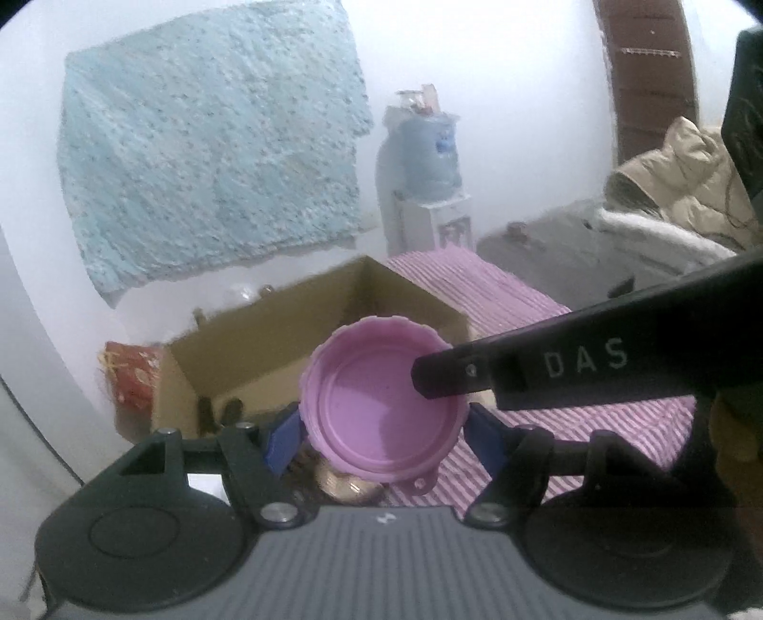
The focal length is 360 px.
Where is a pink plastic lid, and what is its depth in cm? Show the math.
Pixel: (366, 418)
Endpoints: (355, 474), (412, 321)
Size in the image = √((412 - 355)² + (474 - 321)²) = 163 px
True size ≈ 6.5 cm
Distance = focal length · true size / size in the image = 360 · 6.5 / 163 = 14.4 cm
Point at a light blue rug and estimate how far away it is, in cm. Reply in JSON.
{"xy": [208, 136], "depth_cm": 115.2}
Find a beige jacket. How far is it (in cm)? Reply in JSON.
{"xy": [658, 183], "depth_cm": 58.0}
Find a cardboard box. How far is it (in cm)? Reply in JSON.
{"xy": [250, 354], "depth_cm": 47.2}
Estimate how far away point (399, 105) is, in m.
1.394
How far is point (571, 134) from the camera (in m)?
1.888
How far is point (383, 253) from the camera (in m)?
1.731
